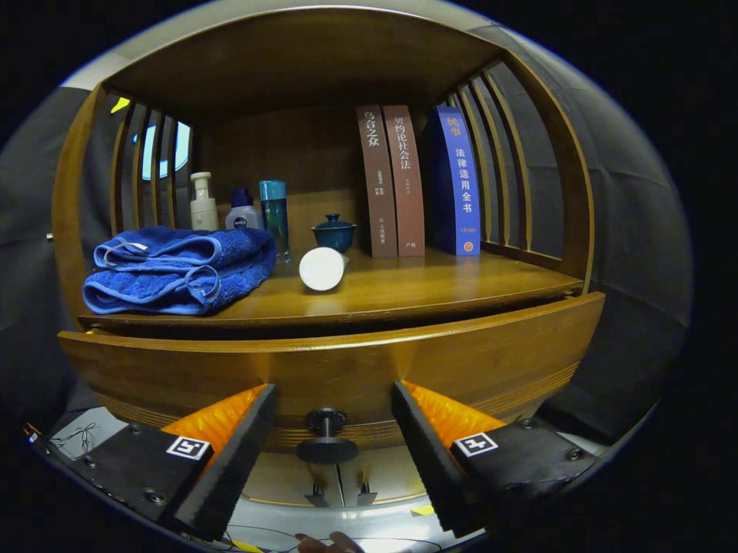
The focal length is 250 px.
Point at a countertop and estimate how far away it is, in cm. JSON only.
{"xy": [450, 288], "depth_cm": 18.9}
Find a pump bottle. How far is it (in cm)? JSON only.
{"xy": [203, 203], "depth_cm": 34.3}
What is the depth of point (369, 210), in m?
0.327
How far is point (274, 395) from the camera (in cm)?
12.3
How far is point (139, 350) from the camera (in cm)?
12.3
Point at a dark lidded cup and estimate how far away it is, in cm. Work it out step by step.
Pixel: (334, 233)
Edge pixels: (314, 226), (354, 237)
Size in the image = sqrt((354 - 314)**2 + (237 - 226)**2) = 41 px
Physical size ~ 6.4 cm
Depth = focal length * physical size / size in the image = 250 * 6.4 / 41 = 39.0 cm
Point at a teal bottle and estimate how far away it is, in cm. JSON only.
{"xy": [274, 216], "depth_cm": 35.5}
